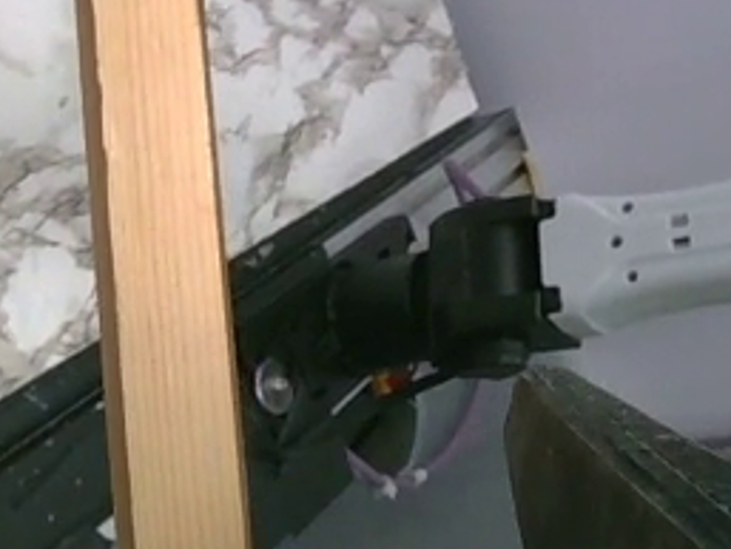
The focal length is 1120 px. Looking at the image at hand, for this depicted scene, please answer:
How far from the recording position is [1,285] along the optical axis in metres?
0.464

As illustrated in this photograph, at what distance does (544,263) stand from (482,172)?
0.304 m

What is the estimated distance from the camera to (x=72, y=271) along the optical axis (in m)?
0.498

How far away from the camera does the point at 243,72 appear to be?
63.1 cm

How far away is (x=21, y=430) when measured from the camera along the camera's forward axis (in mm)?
462

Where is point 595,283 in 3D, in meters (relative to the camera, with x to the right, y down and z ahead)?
(0.108, 0.004, 0.544)

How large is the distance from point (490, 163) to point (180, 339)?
2.408ft

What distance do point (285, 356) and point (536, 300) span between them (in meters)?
0.140

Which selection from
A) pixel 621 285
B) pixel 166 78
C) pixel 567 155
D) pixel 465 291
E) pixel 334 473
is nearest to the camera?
pixel 166 78

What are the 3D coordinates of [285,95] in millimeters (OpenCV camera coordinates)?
(-48, -107, 663)

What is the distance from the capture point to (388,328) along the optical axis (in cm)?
62.3

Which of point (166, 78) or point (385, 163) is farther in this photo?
point (385, 163)

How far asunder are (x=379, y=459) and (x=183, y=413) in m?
0.535

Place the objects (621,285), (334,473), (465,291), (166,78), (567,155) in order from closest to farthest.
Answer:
1. (166,78)
2. (621,285)
3. (465,291)
4. (334,473)
5. (567,155)

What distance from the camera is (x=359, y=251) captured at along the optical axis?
2.271 feet

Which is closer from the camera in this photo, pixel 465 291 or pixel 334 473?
pixel 465 291

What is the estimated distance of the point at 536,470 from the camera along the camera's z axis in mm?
139

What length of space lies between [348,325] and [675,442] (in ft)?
1.717

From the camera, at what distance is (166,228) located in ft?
0.497

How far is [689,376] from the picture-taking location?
0.909m

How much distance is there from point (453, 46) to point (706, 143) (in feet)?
0.648

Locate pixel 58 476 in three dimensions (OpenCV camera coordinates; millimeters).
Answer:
(-134, 88, 474)
